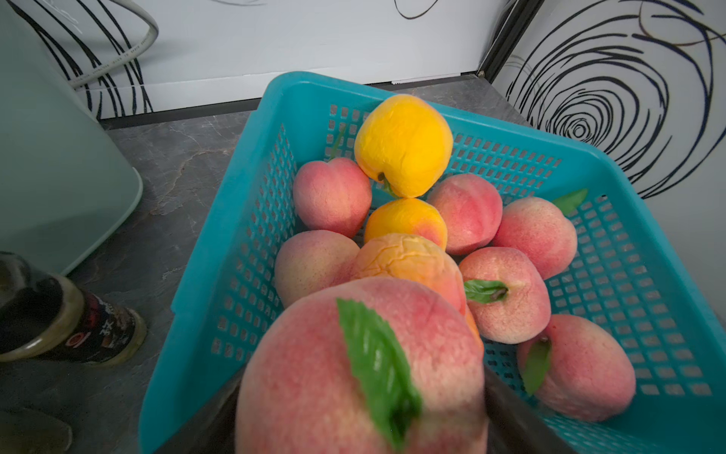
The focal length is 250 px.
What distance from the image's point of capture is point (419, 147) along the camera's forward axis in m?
0.18

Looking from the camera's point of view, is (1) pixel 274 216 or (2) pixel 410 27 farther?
(2) pixel 410 27

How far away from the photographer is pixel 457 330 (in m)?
0.08

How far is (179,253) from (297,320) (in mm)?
214

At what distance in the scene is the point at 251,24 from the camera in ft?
1.06

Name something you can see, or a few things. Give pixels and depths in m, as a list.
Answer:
- green leaf [375, 359]: 0.066 m

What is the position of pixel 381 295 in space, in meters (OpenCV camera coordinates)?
(0.007, 0.019, 0.080)

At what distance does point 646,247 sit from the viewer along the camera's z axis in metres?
0.22

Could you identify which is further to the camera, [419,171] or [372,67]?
[372,67]

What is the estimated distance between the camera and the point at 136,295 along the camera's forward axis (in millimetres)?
208

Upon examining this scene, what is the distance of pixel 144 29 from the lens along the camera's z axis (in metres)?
0.28

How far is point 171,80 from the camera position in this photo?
0.32m

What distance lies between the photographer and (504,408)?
69 millimetres

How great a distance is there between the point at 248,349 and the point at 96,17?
348 mm

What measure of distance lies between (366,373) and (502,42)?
0.66 m

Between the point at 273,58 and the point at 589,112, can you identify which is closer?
the point at 273,58

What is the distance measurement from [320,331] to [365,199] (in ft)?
0.55

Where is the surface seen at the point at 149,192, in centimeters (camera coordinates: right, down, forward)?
(-21.2, -3.5, 25.4)
